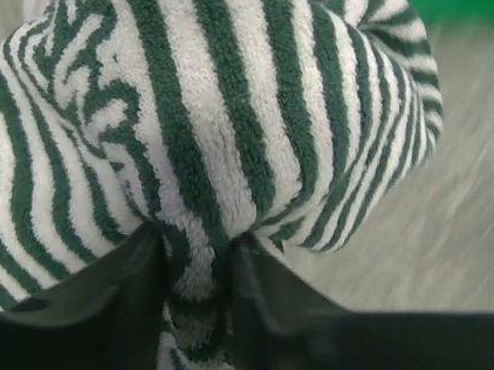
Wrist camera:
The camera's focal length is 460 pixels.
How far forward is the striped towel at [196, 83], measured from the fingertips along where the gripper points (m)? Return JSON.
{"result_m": 0.012}

